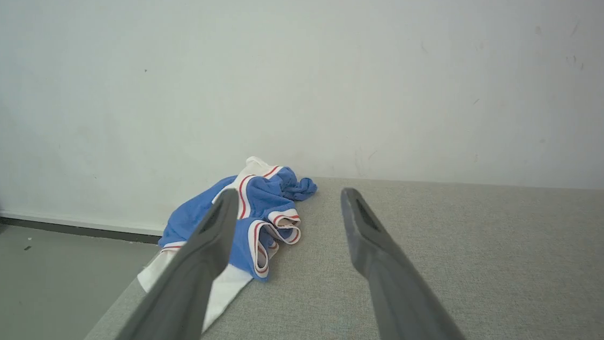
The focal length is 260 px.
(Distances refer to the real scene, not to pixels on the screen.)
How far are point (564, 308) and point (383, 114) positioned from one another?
1.453 feet

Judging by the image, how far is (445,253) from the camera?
0.315 meters

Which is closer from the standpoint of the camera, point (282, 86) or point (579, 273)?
point (579, 273)

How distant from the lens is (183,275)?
2.68 inches

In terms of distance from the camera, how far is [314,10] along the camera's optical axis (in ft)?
1.726

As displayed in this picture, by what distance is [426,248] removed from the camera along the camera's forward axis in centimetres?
32.4

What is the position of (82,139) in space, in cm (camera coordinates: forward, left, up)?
(81.3, 69.5, 9.5)

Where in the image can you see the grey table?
[467,251]

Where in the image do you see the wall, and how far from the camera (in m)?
(300,68), 0.586 m

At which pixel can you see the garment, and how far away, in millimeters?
(266, 199), 377 millimeters

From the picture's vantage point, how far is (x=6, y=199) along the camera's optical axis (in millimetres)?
1067

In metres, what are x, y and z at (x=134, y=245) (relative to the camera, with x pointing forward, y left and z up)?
(0.996, 0.633, -0.286)

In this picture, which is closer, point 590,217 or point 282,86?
point 590,217

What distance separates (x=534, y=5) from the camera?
1.481 feet

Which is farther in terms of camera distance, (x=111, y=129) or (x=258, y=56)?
(x=111, y=129)

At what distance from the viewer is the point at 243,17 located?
0.556 metres

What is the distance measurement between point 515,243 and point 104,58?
3.044 ft

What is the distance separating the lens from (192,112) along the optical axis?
2.266 ft

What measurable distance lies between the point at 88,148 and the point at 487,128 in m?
1.113

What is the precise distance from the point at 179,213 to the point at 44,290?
30.92 inches
